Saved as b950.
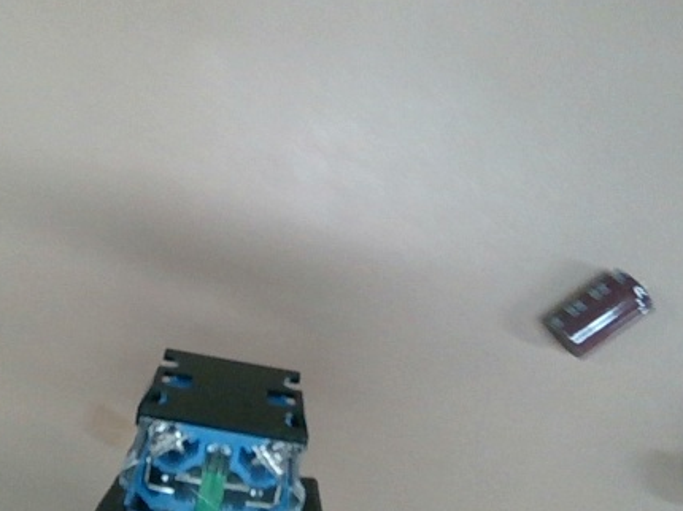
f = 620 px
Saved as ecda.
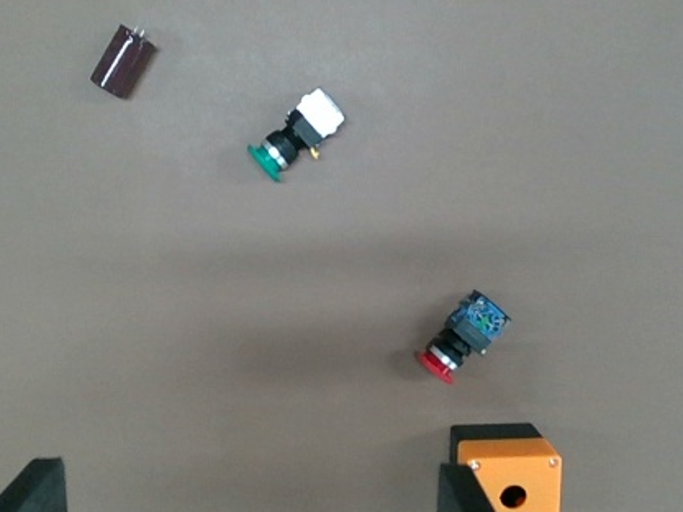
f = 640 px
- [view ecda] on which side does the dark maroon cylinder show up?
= left
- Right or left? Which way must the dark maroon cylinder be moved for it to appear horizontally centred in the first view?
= left
